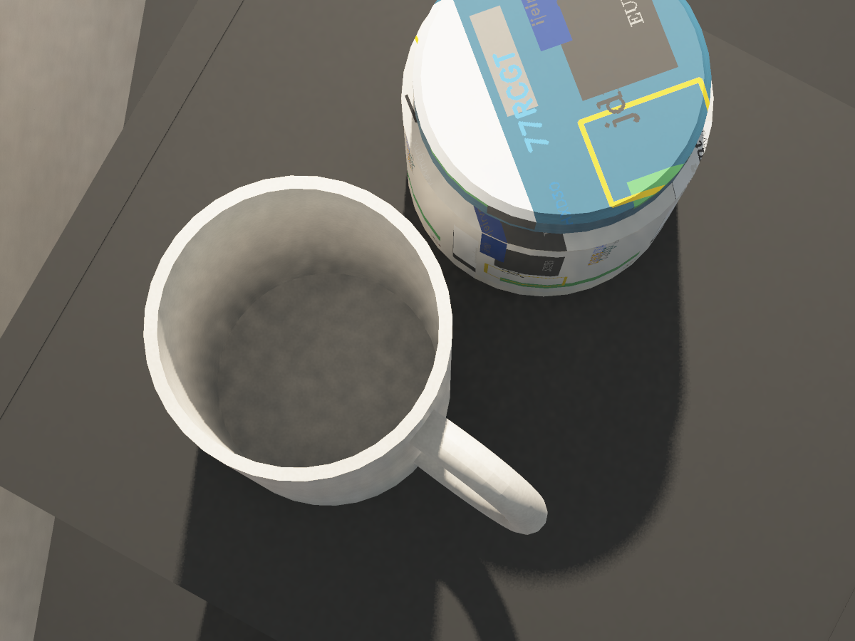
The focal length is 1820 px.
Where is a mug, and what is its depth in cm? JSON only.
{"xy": [318, 350], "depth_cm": 51.7}
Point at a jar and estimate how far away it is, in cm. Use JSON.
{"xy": [553, 134], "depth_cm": 43.3}
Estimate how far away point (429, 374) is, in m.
0.516
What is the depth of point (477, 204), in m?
0.440
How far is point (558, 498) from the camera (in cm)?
51.5
